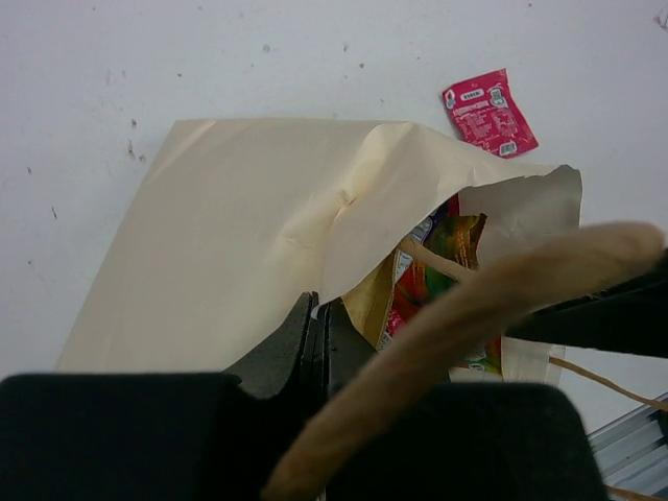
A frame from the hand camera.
**In terms of distance from the camera, does pixel (161, 143) exceed pixel (569, 320)?**
Yes

**I want to know how far pixel (32, 266) is from the camera.**
38 cm

**How far away from the viewer does pixel (150, 96) sit?**
42 cm

**What depth would a depth sensor at the camera report for pixel (225, 58)?**
43 cm

